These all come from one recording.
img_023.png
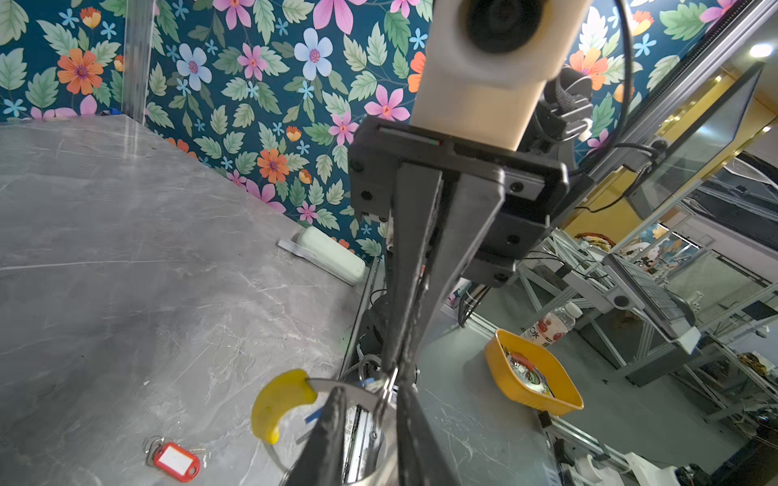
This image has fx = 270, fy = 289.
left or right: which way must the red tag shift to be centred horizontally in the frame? right
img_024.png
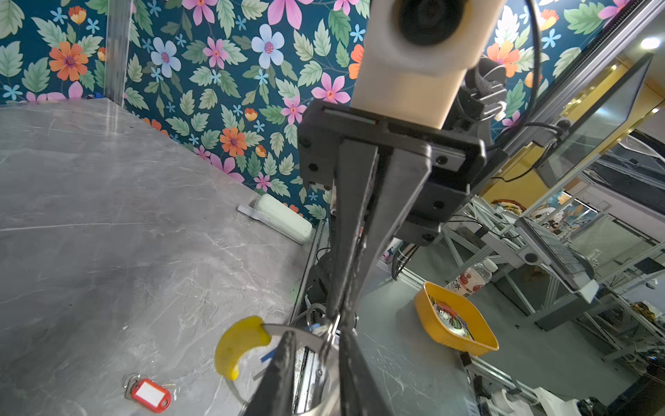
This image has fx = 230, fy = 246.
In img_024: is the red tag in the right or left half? left
